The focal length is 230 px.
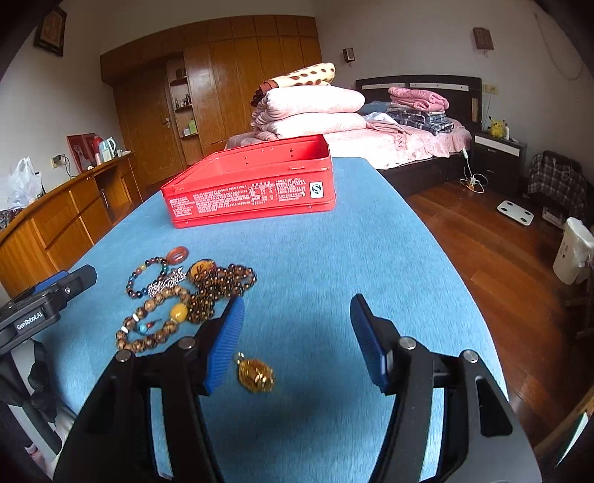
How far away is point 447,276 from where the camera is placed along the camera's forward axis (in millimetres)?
162

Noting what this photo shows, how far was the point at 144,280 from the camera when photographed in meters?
0.218

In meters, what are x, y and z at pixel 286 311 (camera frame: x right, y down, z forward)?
(-0.008, 0.049, 0.162)

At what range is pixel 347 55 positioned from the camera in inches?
98.98

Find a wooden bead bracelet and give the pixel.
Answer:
[149, 327]

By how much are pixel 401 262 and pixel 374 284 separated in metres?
0.038

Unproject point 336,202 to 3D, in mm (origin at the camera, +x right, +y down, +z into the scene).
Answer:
(53, -57, 307)

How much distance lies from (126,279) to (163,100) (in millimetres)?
4067

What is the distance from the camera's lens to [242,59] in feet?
8.550

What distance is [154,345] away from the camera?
14.0cm

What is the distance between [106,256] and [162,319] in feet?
0.794

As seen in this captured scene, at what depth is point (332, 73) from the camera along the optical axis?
1.144 meters

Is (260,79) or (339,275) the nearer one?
(339,275)

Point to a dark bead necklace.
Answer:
(223, 286)

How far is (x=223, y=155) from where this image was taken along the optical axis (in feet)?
1.540

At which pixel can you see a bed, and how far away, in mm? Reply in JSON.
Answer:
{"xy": [371, 141], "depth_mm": 1133}

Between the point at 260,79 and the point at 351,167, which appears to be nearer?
the point at 351,167

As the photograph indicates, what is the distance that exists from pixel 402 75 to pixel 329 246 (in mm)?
3010

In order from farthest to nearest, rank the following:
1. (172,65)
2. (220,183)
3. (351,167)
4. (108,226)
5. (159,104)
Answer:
1. (159,104)
2. (172,65)
3. (108,226)
4. (351,167)
5. (220,183)

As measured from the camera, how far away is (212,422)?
94 millimetres

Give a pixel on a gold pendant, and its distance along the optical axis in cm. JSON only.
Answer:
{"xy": [256, 375], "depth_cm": 11.4}
